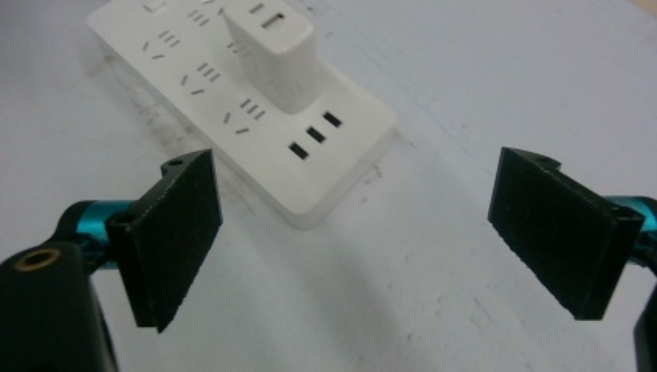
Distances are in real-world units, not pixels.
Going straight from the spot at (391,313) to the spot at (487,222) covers 3.2 inches.
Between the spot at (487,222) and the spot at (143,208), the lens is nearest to the spot at (143,208).
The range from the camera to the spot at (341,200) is 8.3 inches.
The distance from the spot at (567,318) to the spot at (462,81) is 6.4 inches.
